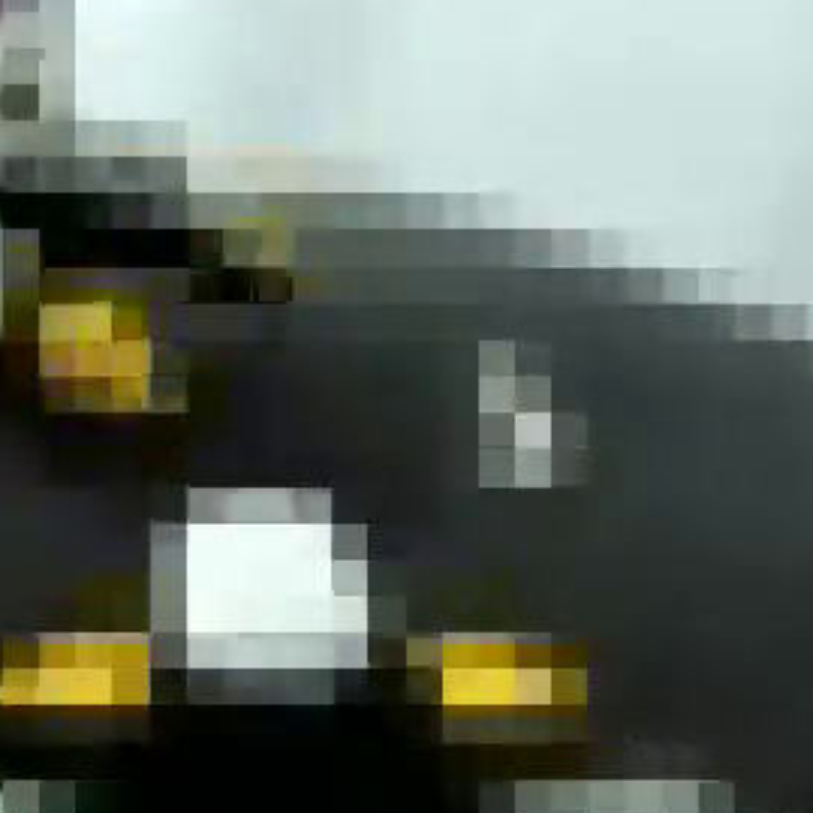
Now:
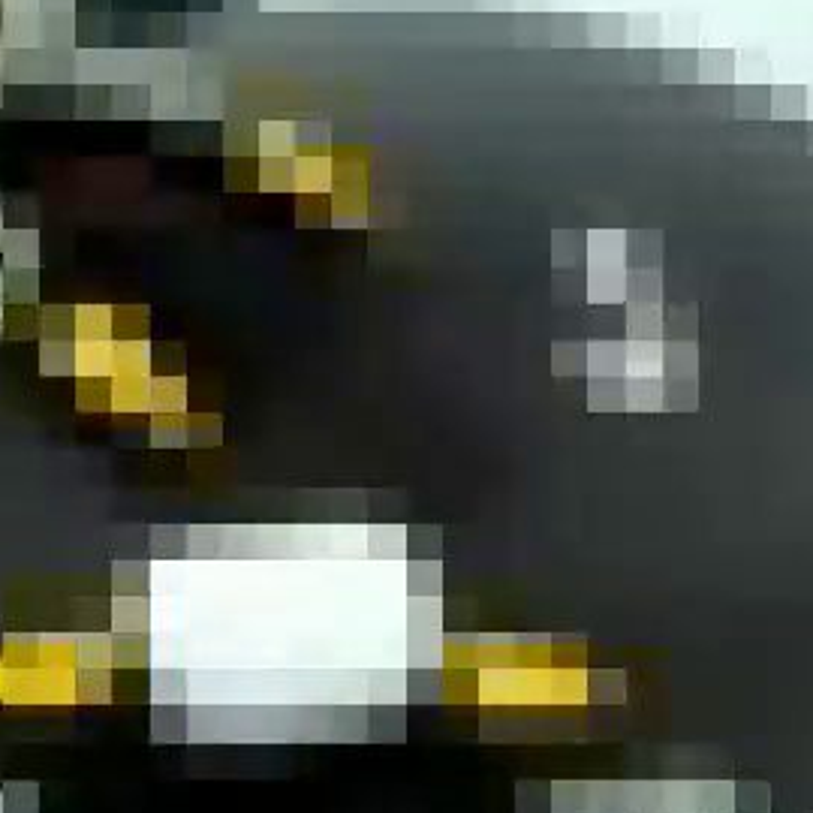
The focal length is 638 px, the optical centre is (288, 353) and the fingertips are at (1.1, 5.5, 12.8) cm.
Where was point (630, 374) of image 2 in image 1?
[529, 457]
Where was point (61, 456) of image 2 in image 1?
[38, 495]
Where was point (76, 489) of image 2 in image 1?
[57, 524]
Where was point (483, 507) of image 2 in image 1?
[417, 549]
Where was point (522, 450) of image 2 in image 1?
[440, 507]
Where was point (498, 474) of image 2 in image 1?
[427, 525]
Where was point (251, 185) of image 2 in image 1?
[215, 259]
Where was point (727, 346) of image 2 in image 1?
[620, 439]
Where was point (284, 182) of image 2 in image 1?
[246, 255]
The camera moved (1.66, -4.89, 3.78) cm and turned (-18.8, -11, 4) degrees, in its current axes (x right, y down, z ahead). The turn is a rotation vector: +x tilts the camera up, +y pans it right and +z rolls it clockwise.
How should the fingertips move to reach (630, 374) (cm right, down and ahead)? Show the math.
Match in image 1: (529, 457)
Lens distortion: significant, but it mostly cancels in the depth
Corrected for the turn = (529, 457) rotated by (18.8, 11, -4) degrees = (684, 221)
Parallax in y = 221 - 374 = -153 px
Pixels from centre = 221 - 353 = -132 px
Depth = (focal length × move down - pixels from centre × move ahead) / parallax = (638 × (-4.89) - (-132) × 3.78) / (-153) = (-3119.82 - (-498.96)) / (-153) = -2620.86 / (-153) = 17.1 cm
Right of the camera ≈ 10.2 cm
Down from the camera ≈ 0.6 cm
Offset = (right, down, depth) - fingertips = (10.2, 0.6, 17.1) - (1.1, 5.5, 12.8) = (9.1, -4.9, 4.3) cm
Would the fingertips close on that exact spot? no
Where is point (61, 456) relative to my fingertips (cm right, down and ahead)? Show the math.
Match in image 1: (38, 495)
Lens distortion: significant, but it mostly cancels in the depth
Corrected for the turn = (38, 495) rotated by (18.8, 11, -4) degrees = (178, 293)
Parallax in y = 293 - 456 = -163 px
Pixels from centre = 293 - 353 = -60 px
Depth = (focal length × move down - pixels from centre × move ahead) / parallax = (638 × (-4.89) - (-60) × 3.78) / (-163) = (-3119.82 - (-226.8)) / (-163) = -2893.02 / (-163) = 17.7 cm
Right of the camera ≈ -6.6 cm
Down from the camera ≈ 3.0 cm
Offset = (right, down, depth) - fingertips = (-6.6, 3.0, 17.7) - (1.1, 5.5, 12.8) = (-7.7, -2.5, 4.9) cm
Would the fingertips close on that exact spot? no
